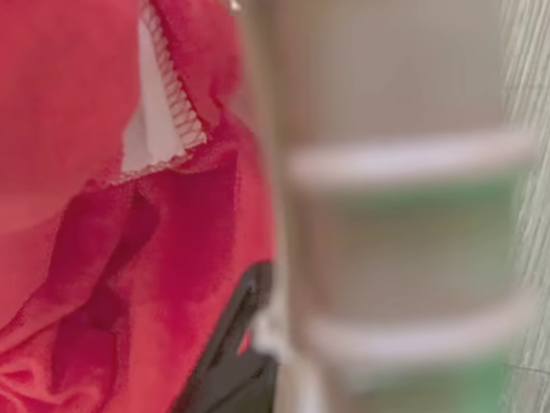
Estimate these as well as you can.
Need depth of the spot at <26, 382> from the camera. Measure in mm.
148 millimeters
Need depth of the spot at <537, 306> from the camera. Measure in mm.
164 millimeters
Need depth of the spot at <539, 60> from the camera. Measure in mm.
146 millimeters
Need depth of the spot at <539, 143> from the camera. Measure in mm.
152 millimeters
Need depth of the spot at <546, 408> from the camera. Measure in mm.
172 millimeters
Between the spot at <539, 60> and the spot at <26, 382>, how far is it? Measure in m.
0.149 meters
